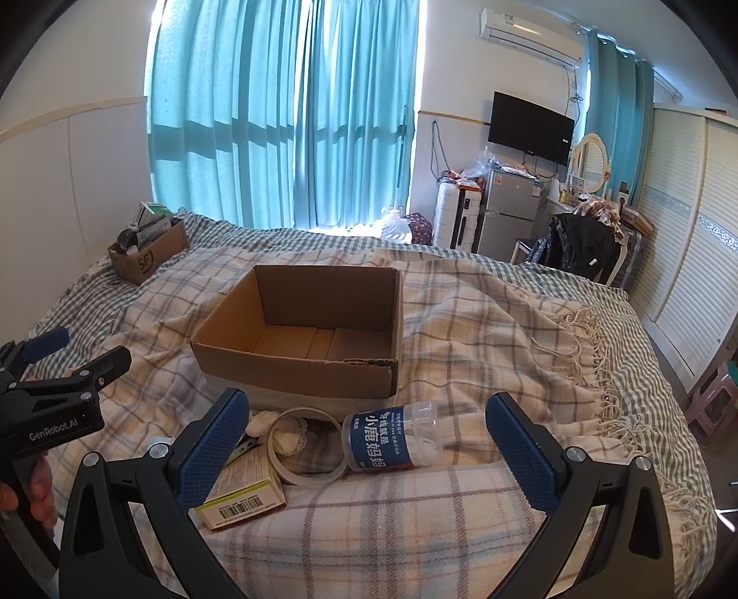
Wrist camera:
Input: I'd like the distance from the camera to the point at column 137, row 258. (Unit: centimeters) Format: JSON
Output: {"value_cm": 51}
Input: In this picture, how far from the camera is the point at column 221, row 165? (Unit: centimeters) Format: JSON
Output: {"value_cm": 113}
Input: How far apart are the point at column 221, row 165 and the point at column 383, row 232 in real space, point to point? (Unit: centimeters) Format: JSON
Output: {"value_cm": 104}
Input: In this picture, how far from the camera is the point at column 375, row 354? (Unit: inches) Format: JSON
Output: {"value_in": 16}
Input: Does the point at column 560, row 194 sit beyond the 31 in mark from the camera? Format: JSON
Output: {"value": true}
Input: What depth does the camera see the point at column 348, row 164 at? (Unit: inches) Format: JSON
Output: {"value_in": 85}
